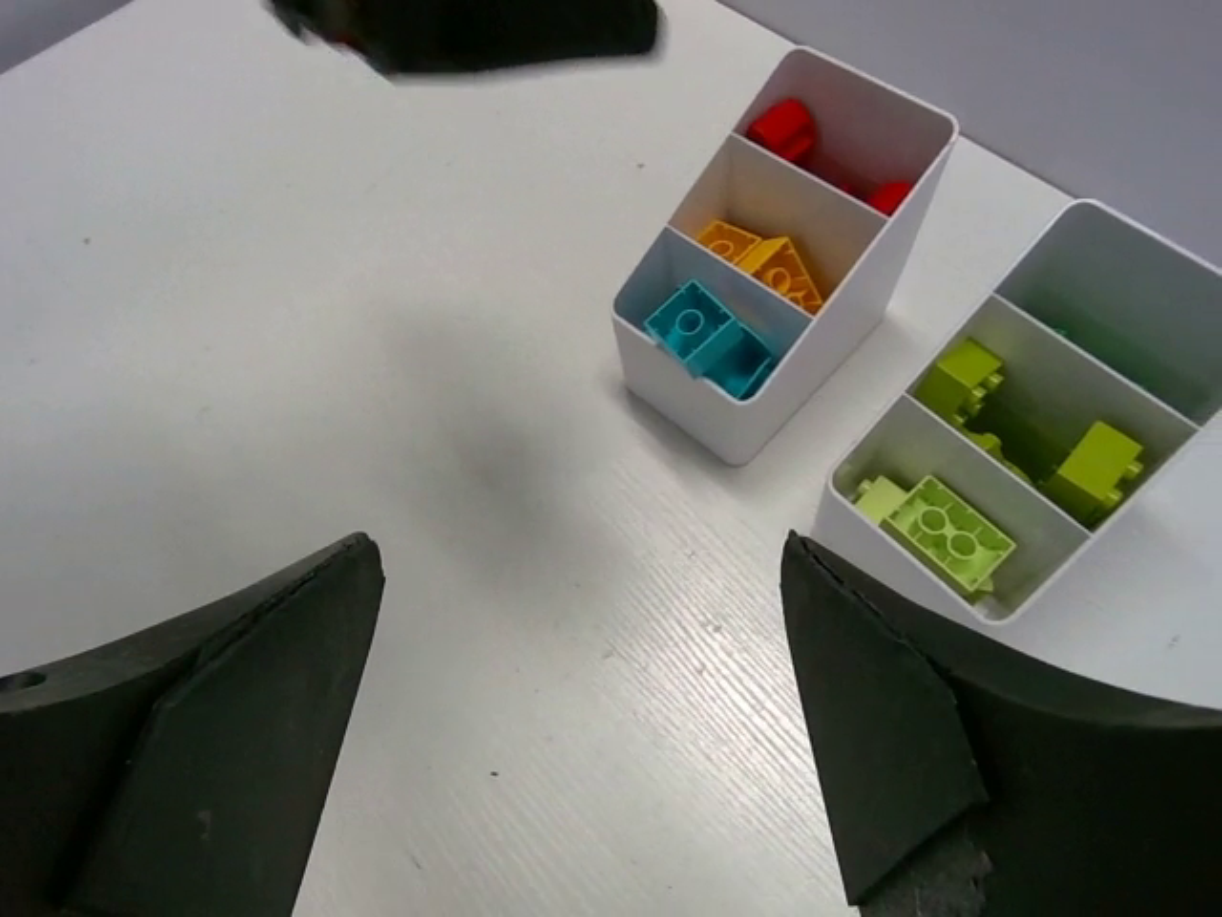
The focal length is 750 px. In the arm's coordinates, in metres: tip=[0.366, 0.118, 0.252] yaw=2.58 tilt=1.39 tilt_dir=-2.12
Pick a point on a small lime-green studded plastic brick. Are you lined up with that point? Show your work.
Small lime-green studded plastic brick: pixel (1100, 463)
Going straight down, the gripper lands at: (637, 742)
Offset right in the image ~ 0.189 m
Offset up in the image ~ 0.087 m
Image right, in the arm's axes = (cos(yaw), sin(yaw)) = (cos(2.58), sin(2.58)) = (-0.846, 0.533)
Image up, in the arm's axes = (-sin(yaw), cos(yaw)) = (-0.533, -0.846)
Move = offset right * image right + offset up * image up = 0.189 * (-0.846, 0.533) + 0.087 * (-0.533, -0.846) = (-0.206, 0.027) m
New position = tip + move = (0.366, 0.118) + (-0.206, 0.027) = (0.160, 0.145) m
Length of the move = sqrt((-0.206)**2 + 0.027**2) = 0.208 m
Lined up (within 0.02 m)? 0.208 >= 0.02, so no
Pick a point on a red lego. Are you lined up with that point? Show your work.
Red lego: pixel (787, 132)
Going straight down, the gripper lands at: (637, 742)
Offset right in the image ~ 0.084 m
Offset up in the image ~ 0.274 m
Image right, in the arm's axes = (cos(yaw), sin(yaw)) = (cos(2.58), sin(2.58)) = (-0.846, 0.533)
Image up, in the arm's axes = (-sin(yaw), cos(yaw)) = (-0.533, -0.846)
Move = offset right * image right + offset up * image up = 0.084 * (-0.846, 0.533) + 0.274 * (-0.533, -0.846) = (-0.217, -0.187) m
New position = tip + move = (0.366, 0.118) + (-0.217, -0.187) = (0.149, -0.069) m
Length of the move = sqrt((-0.217)**2 + (-0.187)**2) = 0.286 m
Lined up (within 0.02 m)? 0.286 >= 0.02, so no
